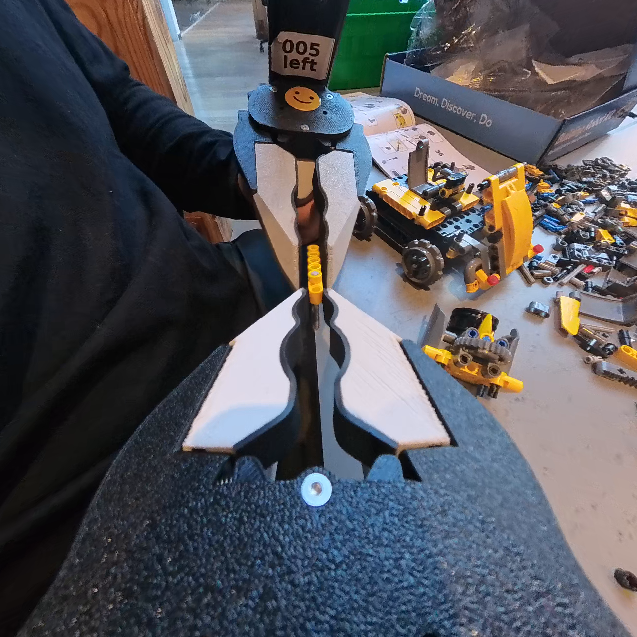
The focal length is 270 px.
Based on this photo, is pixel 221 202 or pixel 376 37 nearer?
pixel 221 202

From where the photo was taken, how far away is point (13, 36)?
14.5 centimetres

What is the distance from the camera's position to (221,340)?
20.9 cm

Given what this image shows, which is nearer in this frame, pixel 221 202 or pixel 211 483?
pixel 211 483

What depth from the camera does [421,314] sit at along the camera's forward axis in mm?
221

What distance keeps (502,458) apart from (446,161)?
0.417 meters

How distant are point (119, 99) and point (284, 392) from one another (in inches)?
14.63

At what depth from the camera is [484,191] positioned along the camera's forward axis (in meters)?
0.195

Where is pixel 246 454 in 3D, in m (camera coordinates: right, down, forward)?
(-0.017, 0.032, 0.063)

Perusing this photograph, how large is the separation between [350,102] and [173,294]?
488mm

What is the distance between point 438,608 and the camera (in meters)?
0.038

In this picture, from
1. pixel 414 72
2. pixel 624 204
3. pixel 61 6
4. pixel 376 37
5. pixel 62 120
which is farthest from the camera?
pixel 376 37

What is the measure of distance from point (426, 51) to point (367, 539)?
637 mm

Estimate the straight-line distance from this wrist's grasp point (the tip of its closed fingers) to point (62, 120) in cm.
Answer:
18.4

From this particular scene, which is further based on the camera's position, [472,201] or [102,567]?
[472,201]

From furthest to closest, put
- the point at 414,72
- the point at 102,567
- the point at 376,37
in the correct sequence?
the point at 376,37 > the point at 414,72 > the point at 102,567

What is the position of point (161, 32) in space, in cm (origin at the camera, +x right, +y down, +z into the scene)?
(-42.3, -77.0, 71.8)

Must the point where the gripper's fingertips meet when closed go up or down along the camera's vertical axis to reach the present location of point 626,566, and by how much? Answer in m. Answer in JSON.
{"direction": "down", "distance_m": 0.137}

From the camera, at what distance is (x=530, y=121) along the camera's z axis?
340mm

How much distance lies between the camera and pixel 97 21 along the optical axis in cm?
63.7

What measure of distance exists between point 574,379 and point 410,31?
25.06 inches

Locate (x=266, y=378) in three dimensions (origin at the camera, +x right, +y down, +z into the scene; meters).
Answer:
(-0.016, 0.018, 0.081)

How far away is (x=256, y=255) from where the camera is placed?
1.261ft

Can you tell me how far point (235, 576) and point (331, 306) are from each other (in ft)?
0.311

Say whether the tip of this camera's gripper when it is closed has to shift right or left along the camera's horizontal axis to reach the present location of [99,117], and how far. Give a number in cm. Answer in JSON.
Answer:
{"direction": "left", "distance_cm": 16.1}

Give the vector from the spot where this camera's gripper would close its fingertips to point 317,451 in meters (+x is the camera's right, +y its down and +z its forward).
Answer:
(0.000, 0.097, 0.013)

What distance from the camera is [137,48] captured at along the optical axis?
685mm
